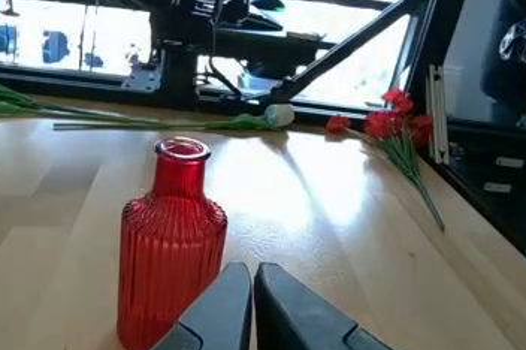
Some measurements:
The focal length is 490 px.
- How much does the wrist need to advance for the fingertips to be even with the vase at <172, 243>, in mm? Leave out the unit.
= 134
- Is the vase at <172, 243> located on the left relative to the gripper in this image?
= yes
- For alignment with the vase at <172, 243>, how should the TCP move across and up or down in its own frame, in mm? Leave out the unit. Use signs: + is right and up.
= -30, -53
